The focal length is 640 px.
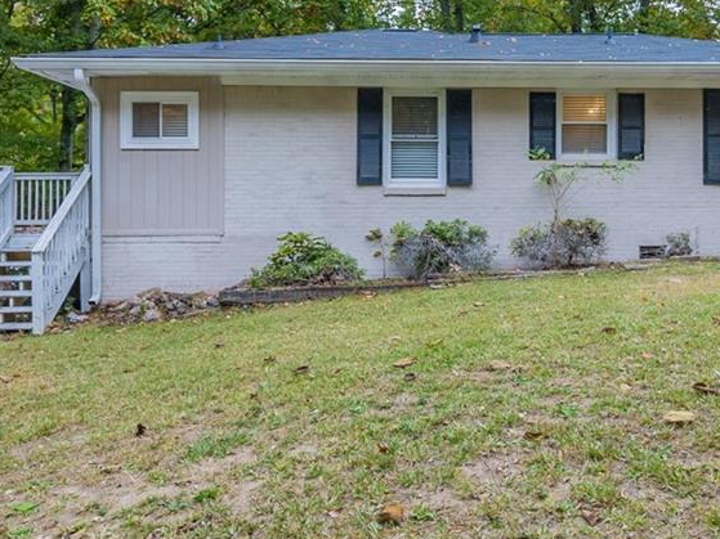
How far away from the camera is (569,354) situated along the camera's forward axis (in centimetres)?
399

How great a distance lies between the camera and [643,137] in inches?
341

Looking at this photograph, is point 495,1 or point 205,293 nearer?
point 205,293

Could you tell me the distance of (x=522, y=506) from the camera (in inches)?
94.4

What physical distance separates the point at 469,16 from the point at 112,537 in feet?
55.3

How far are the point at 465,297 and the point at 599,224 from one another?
10.6 ft

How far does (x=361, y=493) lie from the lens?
264cm

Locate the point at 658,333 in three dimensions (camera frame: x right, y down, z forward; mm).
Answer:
(2049, 438, 4205)

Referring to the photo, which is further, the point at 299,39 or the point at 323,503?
the point at 299,39

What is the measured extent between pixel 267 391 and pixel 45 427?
4.09 feet

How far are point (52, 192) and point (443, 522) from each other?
8.51 metres

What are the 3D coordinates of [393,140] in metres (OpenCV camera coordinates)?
(0.50, -1.86, 8.98)

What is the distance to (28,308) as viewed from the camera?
765 centimetres

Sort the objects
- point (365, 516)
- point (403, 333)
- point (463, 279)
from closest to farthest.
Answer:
point (365, 516)
point (403, 333)
point (463, 279)

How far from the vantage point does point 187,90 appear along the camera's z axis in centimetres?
878

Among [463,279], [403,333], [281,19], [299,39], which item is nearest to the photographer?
[403,333]

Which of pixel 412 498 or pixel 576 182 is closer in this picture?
pixel 412 498

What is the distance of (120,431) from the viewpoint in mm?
3735

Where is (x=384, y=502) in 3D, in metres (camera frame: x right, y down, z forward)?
(0.11, 0.89, 2.56)

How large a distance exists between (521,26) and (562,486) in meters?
16.6

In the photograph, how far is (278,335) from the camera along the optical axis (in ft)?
18.9

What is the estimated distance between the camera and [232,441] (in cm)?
332

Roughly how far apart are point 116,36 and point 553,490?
12.0 m
